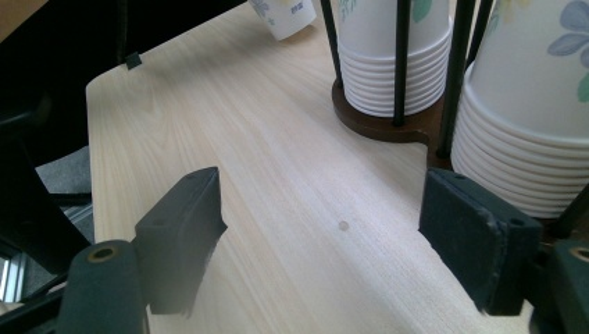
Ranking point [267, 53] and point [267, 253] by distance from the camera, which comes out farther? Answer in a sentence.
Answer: Between point [267, 53] and point [267, 253], the more distant from the lens is point [267, 53].
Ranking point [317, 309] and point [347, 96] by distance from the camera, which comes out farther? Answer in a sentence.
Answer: Between point [317, 309] and point [347, 96], the more distant from the lens is point [347, 96].
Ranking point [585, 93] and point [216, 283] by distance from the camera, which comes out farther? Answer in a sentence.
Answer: Between point [585, 93] and point [216, 283], the more distant from the lens is point [216, 283].
